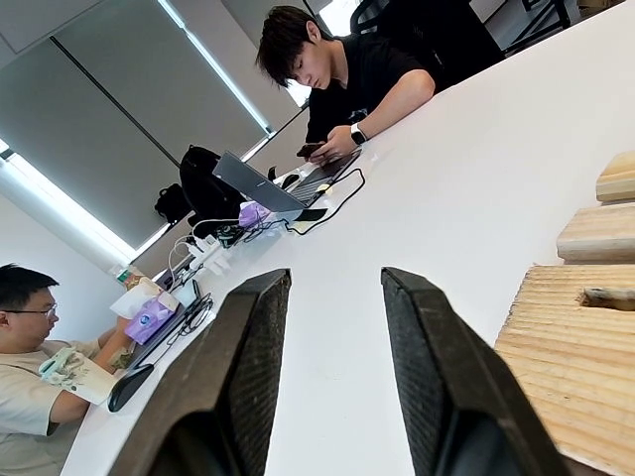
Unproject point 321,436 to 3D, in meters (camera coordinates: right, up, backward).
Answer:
(-0.004, -0.138, -0.232)

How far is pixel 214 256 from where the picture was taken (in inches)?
47.06

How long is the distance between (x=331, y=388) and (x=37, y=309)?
107.8 centimetres

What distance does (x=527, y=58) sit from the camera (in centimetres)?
53.3

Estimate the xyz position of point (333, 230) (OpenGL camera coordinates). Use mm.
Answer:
(12, 50, -549)

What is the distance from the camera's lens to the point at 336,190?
2.385ft

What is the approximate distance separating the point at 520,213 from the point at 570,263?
0.260ft

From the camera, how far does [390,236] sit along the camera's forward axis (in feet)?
1.289

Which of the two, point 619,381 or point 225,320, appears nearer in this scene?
point 225,320

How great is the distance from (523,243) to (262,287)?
0.241 meters

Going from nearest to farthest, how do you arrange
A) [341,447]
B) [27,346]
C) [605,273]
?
[605,273] < [341,447] < [27,346]

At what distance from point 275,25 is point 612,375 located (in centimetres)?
105.4

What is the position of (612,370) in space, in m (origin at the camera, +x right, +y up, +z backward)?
(0.121, -0.048, -0.126)

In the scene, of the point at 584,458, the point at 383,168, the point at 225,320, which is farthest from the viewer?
the point at 383,168

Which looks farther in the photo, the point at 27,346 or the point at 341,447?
the point at 27,346

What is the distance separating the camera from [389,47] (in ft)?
2.843

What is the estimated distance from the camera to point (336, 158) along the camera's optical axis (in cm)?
96.4

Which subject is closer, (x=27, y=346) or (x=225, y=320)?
(x=225, y=320)

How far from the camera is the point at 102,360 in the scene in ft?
2.723

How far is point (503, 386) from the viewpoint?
54 mm

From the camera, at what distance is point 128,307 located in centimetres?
80.6

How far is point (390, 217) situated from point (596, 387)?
1.077ft

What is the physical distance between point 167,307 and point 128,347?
18.0 centimetres
